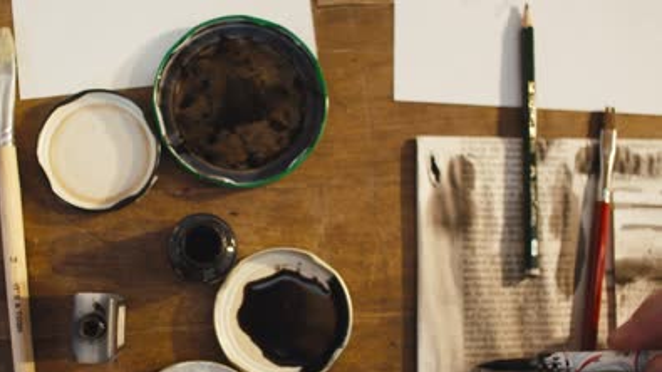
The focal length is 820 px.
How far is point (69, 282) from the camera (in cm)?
51.6
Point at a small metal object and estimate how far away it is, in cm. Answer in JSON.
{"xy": [98, 327], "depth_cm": 48.1}
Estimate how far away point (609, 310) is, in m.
0.53
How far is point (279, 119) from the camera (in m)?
0.52
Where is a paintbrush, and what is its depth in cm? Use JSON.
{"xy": [577, 362], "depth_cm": 49.2}
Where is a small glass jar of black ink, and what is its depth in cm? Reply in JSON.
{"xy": [201, 248], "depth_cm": 49.9}
